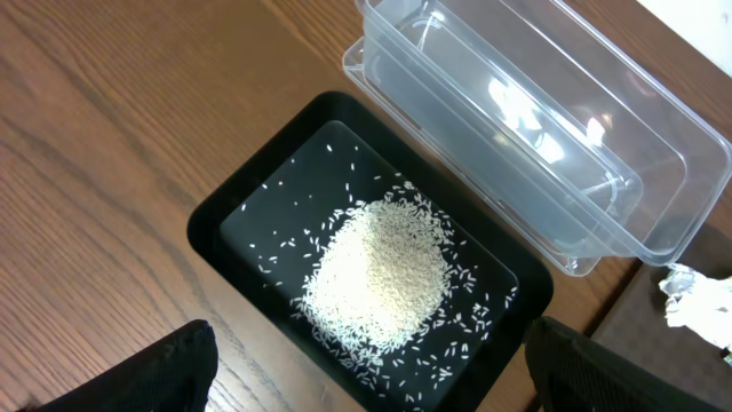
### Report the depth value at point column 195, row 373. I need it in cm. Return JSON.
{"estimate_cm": 9.2}

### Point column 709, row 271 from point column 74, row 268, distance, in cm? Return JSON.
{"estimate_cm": 61.0}

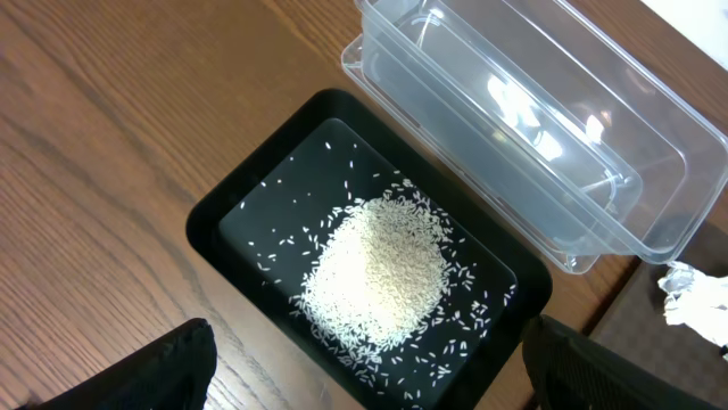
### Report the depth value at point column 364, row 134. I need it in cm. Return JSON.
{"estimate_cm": 36.3}

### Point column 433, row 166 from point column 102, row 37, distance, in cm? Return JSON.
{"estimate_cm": 34.9}

